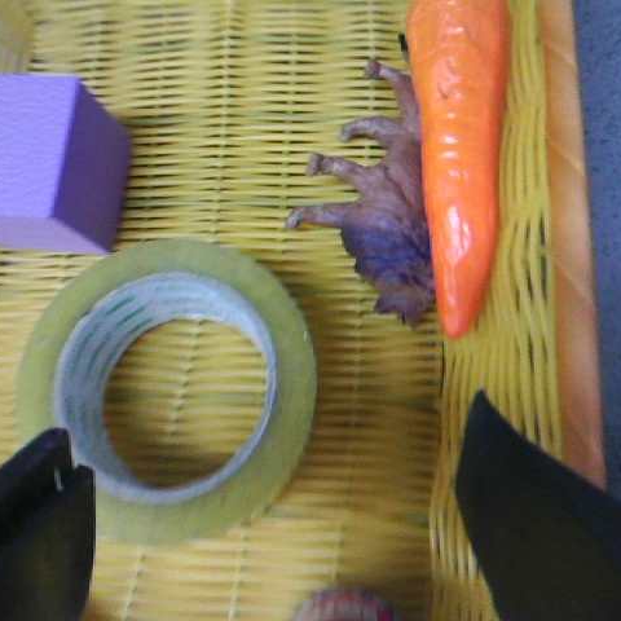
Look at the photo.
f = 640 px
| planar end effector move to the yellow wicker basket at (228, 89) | 20 mm left; 55 mm up. |
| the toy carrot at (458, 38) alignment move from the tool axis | 74 mm right; 77 mm up. |
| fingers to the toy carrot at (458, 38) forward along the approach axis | 170 mm. |
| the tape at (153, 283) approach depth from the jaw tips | 142 mm. |
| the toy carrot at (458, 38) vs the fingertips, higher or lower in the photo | Higher. |
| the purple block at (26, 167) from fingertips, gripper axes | 97 mm left; 29 mm up; 159 mm forward. |
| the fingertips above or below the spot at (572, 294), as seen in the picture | Below. |
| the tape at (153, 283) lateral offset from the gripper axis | 46 mm left. |
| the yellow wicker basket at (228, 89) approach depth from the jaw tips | 241 mm. |
